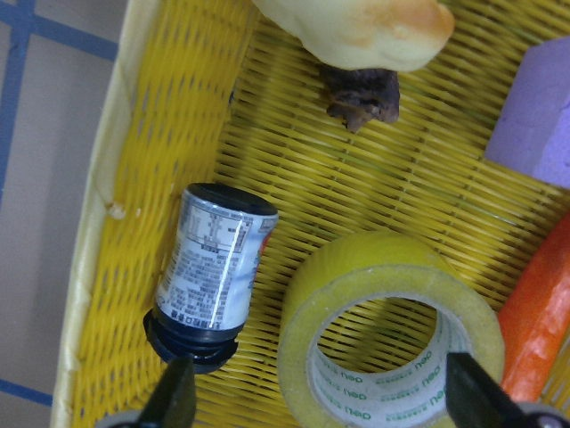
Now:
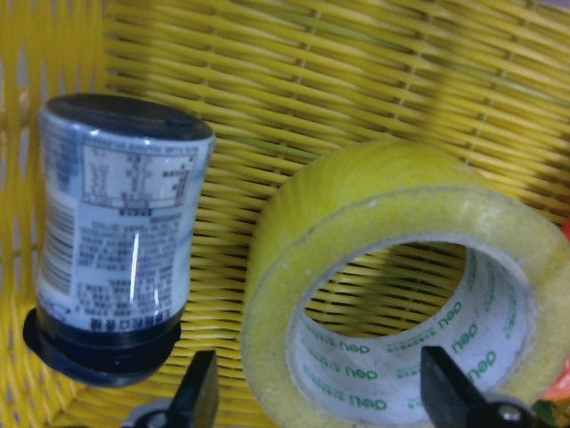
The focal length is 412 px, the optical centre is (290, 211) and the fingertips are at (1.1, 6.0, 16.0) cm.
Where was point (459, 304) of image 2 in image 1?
[430, 352]
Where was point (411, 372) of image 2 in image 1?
[391, 398]
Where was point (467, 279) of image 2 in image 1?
[436, 334]
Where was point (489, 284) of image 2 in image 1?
[448, 337]
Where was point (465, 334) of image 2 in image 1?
[431, 373]
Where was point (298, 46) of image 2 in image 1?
[333, 168]
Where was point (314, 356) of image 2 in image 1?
[322, 376]
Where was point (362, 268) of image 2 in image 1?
[362, 318]
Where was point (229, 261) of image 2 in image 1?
[269, 302]
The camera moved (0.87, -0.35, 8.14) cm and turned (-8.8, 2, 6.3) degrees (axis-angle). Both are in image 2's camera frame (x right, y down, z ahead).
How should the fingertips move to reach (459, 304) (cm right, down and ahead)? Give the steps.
Same point in image 1: (430, 352)
Lens distortion: small
Corrected for the turn = (430, 352) rotated by (8.8, -2, -6.3) degrees = (420, 269)
Disparity in x = 420 - 459 = -39 px
Pixels from centre = 420 - 290 = 130 px
Depth = (focal length × move right - pixels from centre × move ahead) / disparity = (412 × 0.87 - 130 × 8.14) / (-39) = (358.44 - 1058.2) / (-39) = -699.76 / (-39) = 17.9 cm
Right of the camera = (x - centre x) × depth / focal length = (459 - 290) × 17.9 / 412 = 7.3 cm
Down from the camera = (y - centre y) × depth / focal length = (304 - 211) × 17.9 / 412 = 4.0 cm
From the fingertips = (right, down, depth) - fingertips = (7.3, 4.0, 17.9) - (1.1, 6.0, 16.0) = (6.2, -2.0, 1.9) cm
Between the fingers? no
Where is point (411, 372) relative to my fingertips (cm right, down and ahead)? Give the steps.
Same point in image 1: (391, 398)
Lens distortion: small
Corrected for the turn = (391, 398) rotated by (8.8, -2, -6.3) degrees = (386, 315)
Disparity in y = 315 - 372 = -57 px
Pixels from centre = 315 - 211 = 104 px
Depth = (focal length × move down - pixels from centre × move ahead) / disparity = (412 × (-0.35) - 104 × 8.14) / (-57) = (-144.2 - 846.56) / (-57) = -990.76 / (-57) = 17.4 cm
Right of the camera = (x - centre x) × depth / focal length = (411 - 290) × 17.4 / 412 = 5.1 cm
Down from the camera = (y - centre y) × depth / focal length = (372 - 211) × 17.4 / 412 = 6.8 cm
From the fingertips = (right, down, depth) - fingertips = (5.1, 6.8, 17.4) - (1.1, 6.0, 16.0) = (4.0, 0.8, 1.4) cm
Between the fingers? maybe
